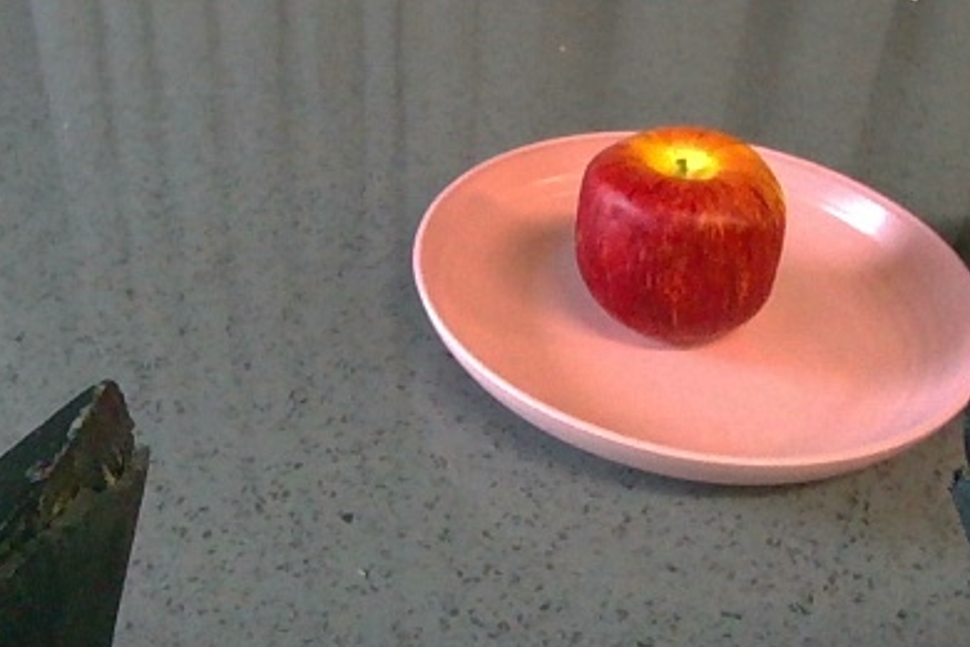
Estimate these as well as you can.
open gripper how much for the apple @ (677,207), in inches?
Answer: 2.6
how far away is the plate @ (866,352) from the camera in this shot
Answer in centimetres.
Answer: 33.6
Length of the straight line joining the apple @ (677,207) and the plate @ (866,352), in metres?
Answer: 0.093
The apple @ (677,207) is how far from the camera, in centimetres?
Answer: 30.5
